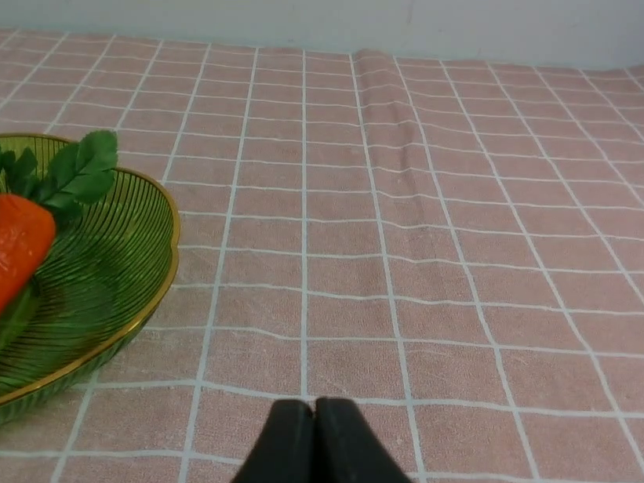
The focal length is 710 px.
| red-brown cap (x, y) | not in this picture |
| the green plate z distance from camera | 391 mm |
